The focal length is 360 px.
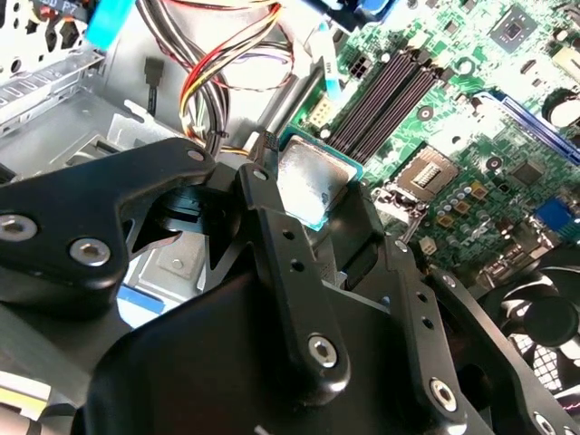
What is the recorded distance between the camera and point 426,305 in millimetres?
95

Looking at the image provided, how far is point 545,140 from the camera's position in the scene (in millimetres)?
261

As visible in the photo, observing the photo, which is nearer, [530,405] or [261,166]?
[530,405]

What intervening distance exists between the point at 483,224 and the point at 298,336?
0.310 m

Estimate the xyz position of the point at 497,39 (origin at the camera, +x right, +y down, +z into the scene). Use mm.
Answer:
(137, -116, 232)

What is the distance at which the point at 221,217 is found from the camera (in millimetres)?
113

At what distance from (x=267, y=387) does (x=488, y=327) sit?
80mm

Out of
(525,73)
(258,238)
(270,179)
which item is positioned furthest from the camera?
(525,73)

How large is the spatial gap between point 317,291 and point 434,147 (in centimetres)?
24.1

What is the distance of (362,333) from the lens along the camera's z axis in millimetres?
83

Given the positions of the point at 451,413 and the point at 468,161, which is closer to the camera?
the point at 451,413

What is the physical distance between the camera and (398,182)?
0.299 meters

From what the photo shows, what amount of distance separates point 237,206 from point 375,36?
188mm

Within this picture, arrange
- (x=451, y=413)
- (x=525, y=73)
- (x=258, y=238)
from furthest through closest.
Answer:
(x=525, y=73) → (x=258, y=238) → (x=451, y=413)

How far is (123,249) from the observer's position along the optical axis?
69 mm

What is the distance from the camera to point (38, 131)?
0.223 metres

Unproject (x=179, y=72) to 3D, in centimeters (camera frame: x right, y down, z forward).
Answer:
(-8.4, -11.0, 27.5)

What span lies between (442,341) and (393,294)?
0.017 metres

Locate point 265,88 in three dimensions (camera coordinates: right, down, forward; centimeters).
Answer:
(-1.8, -9.9, 27.8)

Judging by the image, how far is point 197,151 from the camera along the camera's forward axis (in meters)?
0.110

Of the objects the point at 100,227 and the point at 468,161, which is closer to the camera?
the point at 100,227

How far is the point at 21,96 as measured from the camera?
18.6 centimetres

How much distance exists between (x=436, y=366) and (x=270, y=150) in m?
0.089
